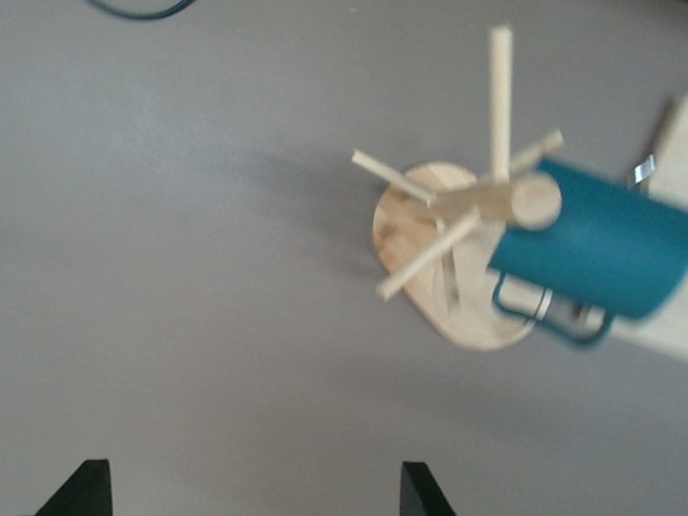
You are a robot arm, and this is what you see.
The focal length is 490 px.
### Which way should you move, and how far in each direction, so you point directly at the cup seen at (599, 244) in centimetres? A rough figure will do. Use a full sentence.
For the TCP to aim directly at the cup seen at (599, 244), the required in-plane correction is 19 cm to the right and 9 cm up.

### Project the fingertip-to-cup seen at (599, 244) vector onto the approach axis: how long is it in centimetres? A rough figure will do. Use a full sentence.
The axial distance from the jaws to the cup seen at (599, 244) is 12 cm.

